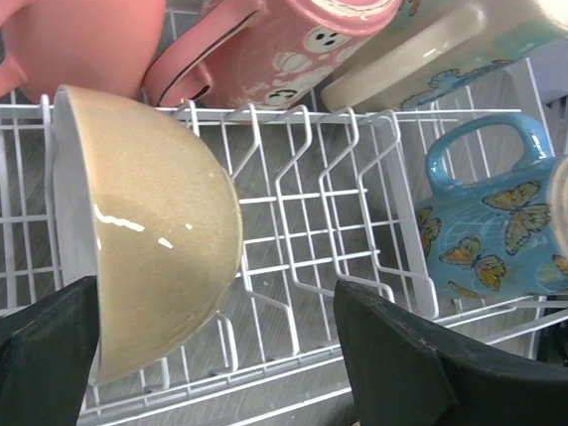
If you reflected this image in a mirror held along its bottom edge, would the reflection show the pink mug near (79,37) to the right or left of the cream mug near (457,35)?
A) right
B) left

B

In the camera image, is it false that the cream mug near (457,35) isn't on the pink mug near (79,37)'s right?
A) no
B) yes

B

